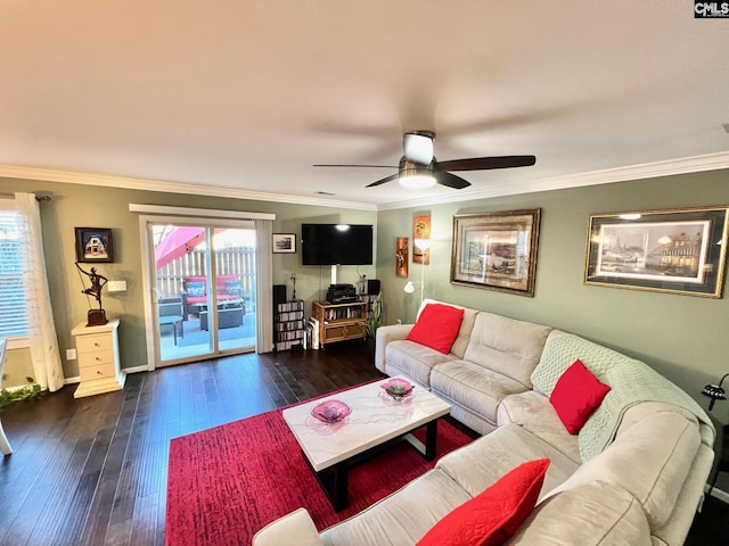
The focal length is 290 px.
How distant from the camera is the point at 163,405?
3.00 meters

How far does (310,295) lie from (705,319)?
4.43 m

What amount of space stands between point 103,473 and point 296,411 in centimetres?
143

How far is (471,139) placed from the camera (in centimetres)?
199

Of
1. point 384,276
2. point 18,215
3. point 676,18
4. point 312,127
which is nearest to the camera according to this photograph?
point 676,18

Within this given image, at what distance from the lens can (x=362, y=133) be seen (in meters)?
1.90

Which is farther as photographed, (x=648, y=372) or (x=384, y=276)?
(x=384, y=276)

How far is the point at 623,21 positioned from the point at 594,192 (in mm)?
2235

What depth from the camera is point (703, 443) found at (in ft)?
4.33

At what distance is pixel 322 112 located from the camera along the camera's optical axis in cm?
161

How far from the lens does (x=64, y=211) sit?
10.6ft

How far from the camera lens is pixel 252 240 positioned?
4395 mm

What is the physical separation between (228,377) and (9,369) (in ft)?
7.06

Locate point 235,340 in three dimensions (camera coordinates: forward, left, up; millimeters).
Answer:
(4586, 2034, -1066)

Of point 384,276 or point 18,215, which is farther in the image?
point 384,276

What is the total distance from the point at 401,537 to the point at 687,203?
298cm

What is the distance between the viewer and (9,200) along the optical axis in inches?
116

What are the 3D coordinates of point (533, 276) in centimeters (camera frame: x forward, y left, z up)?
(318, -184, -4)

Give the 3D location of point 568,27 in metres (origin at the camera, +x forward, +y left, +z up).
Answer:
(0.95, -0.67, 0.80)

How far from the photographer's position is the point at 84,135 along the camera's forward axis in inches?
79.8

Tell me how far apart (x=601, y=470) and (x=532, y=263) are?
2.48 m

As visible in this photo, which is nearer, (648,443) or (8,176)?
(648,443)

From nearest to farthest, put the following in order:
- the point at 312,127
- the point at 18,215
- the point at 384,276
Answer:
the point at 312,127 < the point at 18,215 < the point at 384,276
